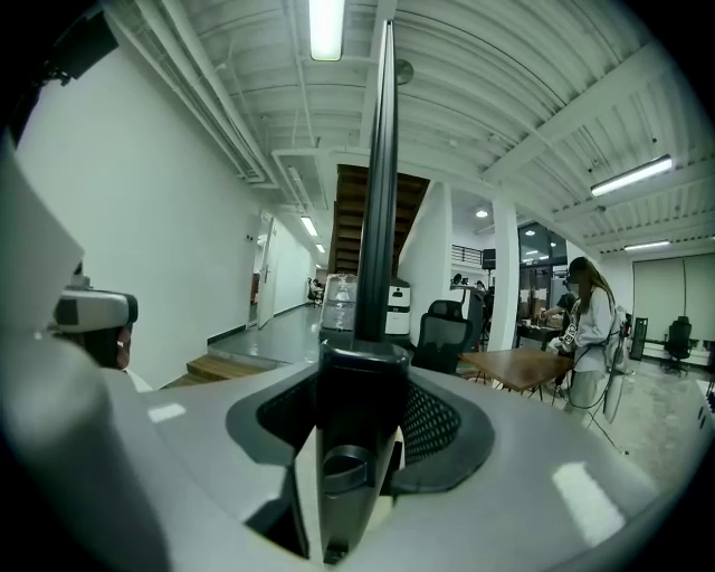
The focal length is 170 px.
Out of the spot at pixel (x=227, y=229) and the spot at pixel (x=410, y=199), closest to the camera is the spot at pixel (x=227, y=229).
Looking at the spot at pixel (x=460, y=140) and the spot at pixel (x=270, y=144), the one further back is the spot at pixel (x=270, y=144).
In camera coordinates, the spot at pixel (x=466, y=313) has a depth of 6.8ft.
